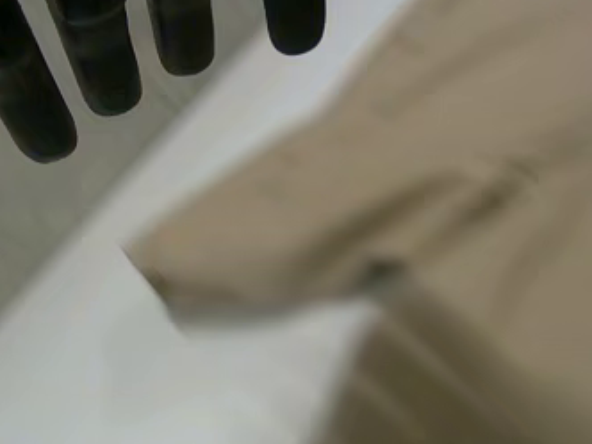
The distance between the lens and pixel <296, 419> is 332 millimeters.
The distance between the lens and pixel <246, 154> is 589 millimeters.
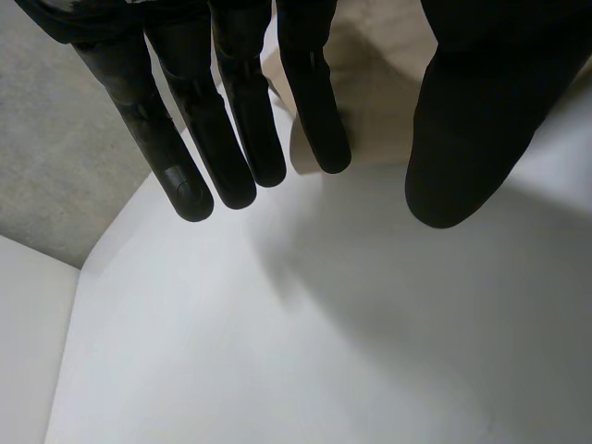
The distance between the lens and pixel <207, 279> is 265 millimeters.
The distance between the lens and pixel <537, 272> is 122 millimeters.
